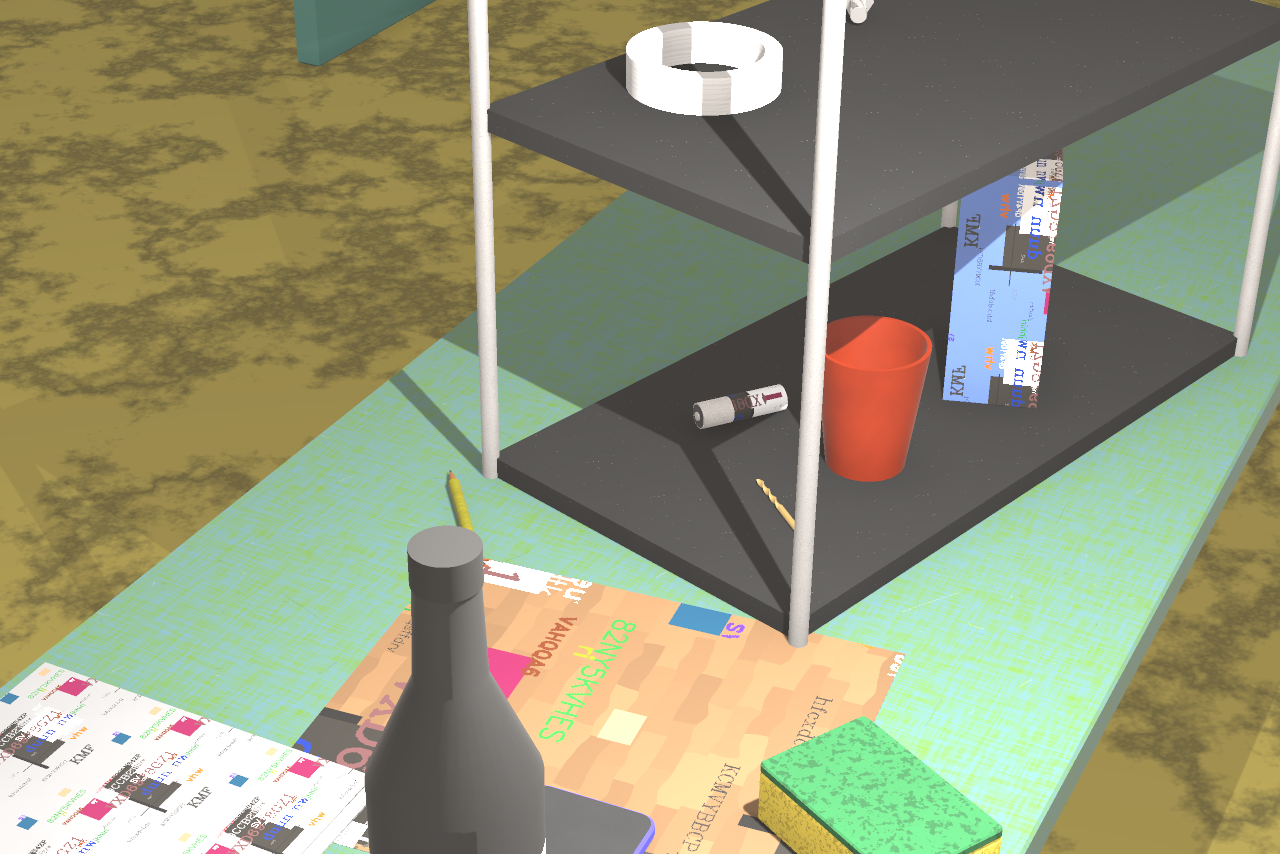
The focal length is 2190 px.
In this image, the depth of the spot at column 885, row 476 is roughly 1.4 m.
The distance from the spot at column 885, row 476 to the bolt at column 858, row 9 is 0.3 m.
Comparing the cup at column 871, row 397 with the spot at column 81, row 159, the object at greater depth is the spot at column 81, row 159.
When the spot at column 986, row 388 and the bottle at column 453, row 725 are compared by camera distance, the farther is the spot at column 986, row 388.
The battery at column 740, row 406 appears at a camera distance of 1.5 m.
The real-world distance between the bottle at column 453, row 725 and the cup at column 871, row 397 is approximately 0.6 m.
